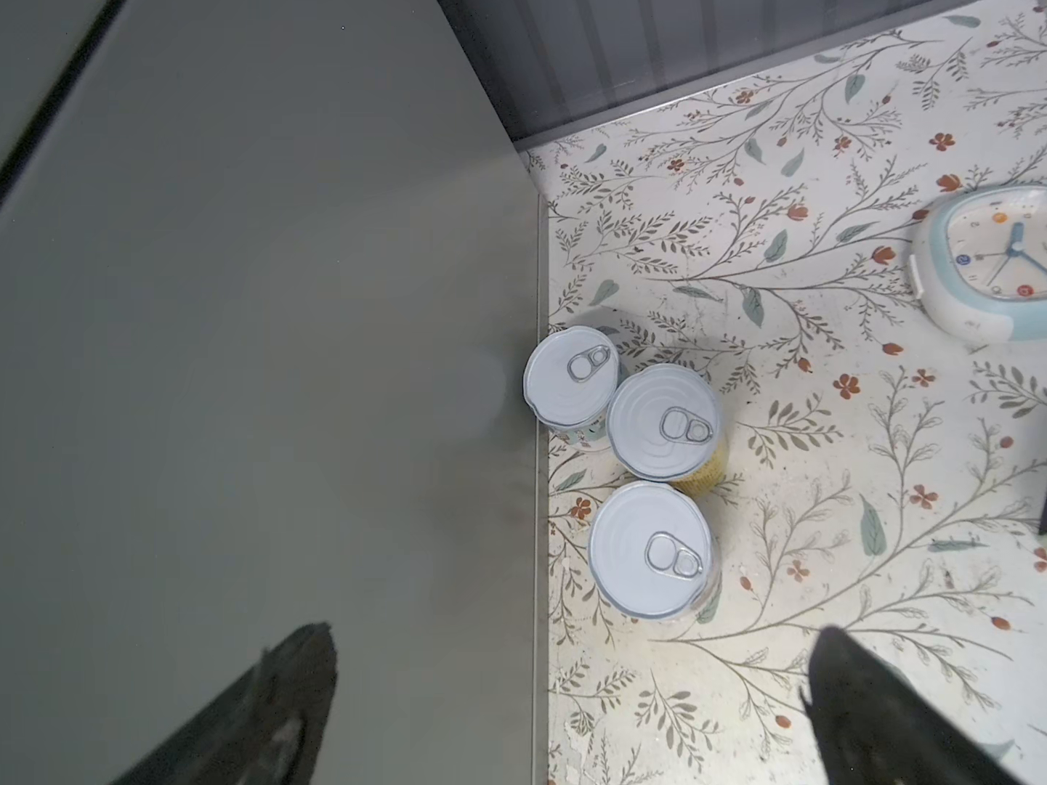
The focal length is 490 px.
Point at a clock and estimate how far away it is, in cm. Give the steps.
Position in the image: (1014, 261)
Edges: (1002, 187), (1021, 339)
Apparent span = √((1021 - 1002)² + (339 - 187)²) = 153 px
Physical span ≈ 10.0 cm
Distance = focal length · physical span / apparent span = 490 · 10.0 / 153 = 32.0 cm
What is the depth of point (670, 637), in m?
0.322
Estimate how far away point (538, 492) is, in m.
0.378
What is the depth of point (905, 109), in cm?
41.4
